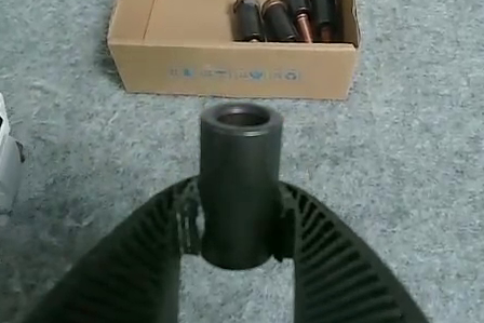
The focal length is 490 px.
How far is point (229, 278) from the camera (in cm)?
25.7
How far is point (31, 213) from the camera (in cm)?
28.1
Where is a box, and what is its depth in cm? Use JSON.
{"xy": [232, 70], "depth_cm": 30.9}
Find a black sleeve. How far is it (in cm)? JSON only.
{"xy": [239, 185], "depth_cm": 10.5}
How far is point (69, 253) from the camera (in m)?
0.27
